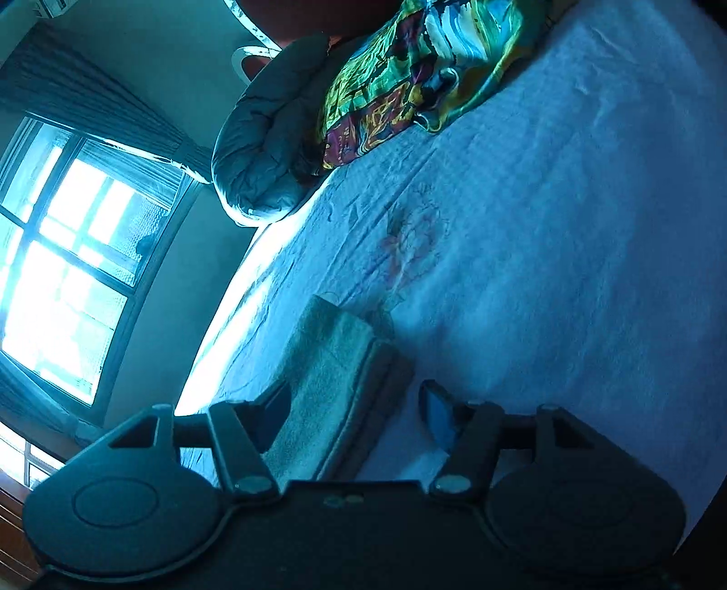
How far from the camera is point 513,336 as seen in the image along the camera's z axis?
126 mm

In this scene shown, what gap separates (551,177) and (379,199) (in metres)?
0.199

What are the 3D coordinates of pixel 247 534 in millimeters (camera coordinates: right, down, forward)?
(-17, 36, 44)

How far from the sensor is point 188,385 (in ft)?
3.551

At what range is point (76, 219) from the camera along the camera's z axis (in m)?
1.575

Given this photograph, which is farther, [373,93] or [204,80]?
[204,80]

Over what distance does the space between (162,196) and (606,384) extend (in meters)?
2.437

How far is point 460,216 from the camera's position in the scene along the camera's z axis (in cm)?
19.8

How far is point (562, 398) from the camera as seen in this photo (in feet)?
0.318

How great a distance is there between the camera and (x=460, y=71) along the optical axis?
240 mm

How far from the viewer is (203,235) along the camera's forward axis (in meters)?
1.682

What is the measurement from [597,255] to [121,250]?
2.441m

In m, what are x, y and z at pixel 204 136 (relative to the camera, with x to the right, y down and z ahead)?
(-0.808, -0.916, 1.504)

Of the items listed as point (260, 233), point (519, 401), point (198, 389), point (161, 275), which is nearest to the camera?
point (519, 401)

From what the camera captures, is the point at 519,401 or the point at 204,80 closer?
the point at 519,401

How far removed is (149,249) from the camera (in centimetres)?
182.7

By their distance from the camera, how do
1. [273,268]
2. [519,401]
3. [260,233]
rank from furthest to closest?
[260,233] > [273,268] > [519,401]

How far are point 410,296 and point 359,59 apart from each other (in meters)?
0.482

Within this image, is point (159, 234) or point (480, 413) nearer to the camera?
point (480, 413)

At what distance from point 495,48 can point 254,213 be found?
586mm

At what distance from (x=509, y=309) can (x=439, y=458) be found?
0.223 ft

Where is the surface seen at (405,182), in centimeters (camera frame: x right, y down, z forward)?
(4.4, -11.5, 29.0)

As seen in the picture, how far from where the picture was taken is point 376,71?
0.376 m
